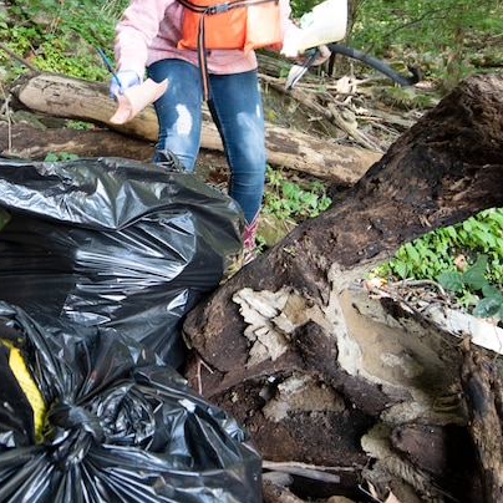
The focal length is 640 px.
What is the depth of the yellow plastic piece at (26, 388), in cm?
129.3
